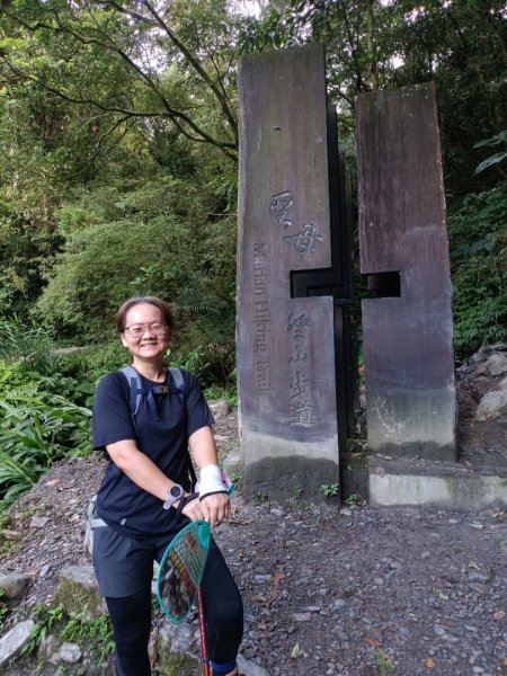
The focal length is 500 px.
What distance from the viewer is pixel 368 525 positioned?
324cm

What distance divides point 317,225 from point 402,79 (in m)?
6.63

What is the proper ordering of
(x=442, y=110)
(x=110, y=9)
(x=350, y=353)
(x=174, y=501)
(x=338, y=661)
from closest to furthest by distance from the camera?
(x=174, y=501), (x=338, y=661), (x=350, y=353), (x=110, y=9), (x=442, y=110)

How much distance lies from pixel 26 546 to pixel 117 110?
703 cm

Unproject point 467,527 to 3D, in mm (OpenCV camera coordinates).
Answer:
(1337, 1188, 3109)

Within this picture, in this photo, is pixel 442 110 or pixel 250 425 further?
pixel 442 110

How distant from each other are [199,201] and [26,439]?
4.94 metres

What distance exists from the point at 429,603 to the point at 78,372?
20.1 ft

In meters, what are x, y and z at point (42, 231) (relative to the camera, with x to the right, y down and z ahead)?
(-4.73, -2.39, 11.13)

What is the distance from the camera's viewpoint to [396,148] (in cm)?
372

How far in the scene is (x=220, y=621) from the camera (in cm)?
165

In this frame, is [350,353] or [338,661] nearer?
[338,661]

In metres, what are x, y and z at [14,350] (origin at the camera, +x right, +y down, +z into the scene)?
(-3.47, 0.19, 7.20)

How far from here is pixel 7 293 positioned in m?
10.0

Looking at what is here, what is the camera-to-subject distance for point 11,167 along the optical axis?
26.4 ft

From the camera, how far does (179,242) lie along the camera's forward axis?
7.50 metres

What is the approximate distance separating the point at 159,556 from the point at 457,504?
7.54ft

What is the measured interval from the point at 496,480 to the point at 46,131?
324 inches

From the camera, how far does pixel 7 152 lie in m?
7.96

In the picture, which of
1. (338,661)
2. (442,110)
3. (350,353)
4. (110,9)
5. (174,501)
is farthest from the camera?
(442,110)

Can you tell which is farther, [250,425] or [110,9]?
[110,9]

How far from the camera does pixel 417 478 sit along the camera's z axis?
11.0ft

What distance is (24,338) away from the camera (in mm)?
7293
